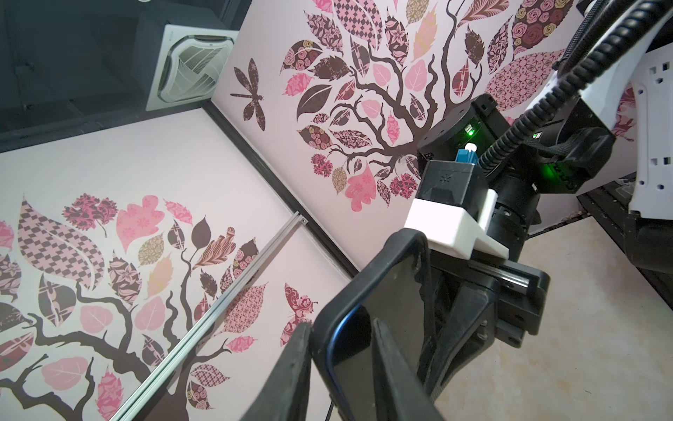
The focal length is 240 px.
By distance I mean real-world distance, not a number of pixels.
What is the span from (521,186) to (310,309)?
0.765 metres

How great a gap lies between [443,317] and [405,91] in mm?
579

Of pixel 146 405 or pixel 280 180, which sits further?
pixel 280 180

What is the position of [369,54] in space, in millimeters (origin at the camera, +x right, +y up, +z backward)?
(79, 360, -623)

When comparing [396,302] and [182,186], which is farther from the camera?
[182,186]

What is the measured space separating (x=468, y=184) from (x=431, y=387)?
0.412ft

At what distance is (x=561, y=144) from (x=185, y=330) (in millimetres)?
753

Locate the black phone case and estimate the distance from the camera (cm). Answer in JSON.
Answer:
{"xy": [349, 288], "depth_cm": 9.3}

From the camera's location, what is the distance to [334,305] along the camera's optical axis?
88mm

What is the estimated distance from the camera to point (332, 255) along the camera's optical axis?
993 mm

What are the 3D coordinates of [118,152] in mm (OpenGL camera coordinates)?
(-596, 121, -631)

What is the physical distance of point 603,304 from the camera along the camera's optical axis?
0.399 metres

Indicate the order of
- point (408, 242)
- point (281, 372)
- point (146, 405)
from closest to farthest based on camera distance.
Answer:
1. point (281, 372)
2. point (408, 242)
3. point (146, 405)

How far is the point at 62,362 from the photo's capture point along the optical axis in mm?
425

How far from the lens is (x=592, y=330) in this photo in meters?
0.385

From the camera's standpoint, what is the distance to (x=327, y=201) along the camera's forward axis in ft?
2.960

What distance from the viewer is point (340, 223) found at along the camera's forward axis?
3.045ft

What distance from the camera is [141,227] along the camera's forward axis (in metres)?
0.591
